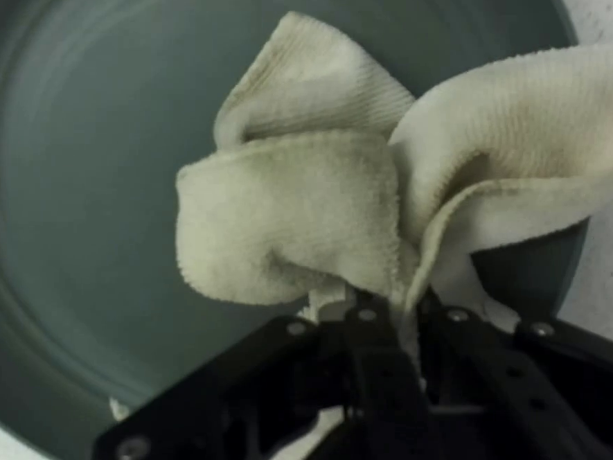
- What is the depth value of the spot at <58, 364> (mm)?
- 217 millimeters.
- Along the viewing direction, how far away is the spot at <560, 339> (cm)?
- 12 centimeters.
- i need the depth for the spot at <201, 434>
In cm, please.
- 9 centimeters.
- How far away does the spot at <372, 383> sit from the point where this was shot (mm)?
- 95 millimeters.
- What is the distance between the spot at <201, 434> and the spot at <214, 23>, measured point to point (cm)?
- 15 centimeters.
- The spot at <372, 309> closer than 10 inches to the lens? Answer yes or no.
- Yes.
